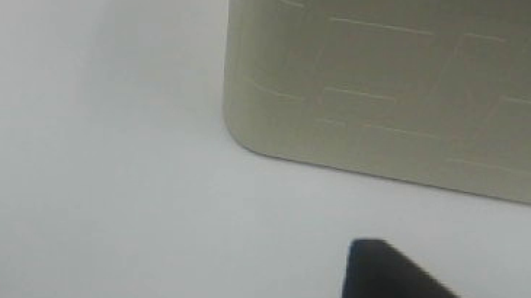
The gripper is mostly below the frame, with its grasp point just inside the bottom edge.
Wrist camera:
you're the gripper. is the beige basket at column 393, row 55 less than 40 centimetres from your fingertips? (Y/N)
Y
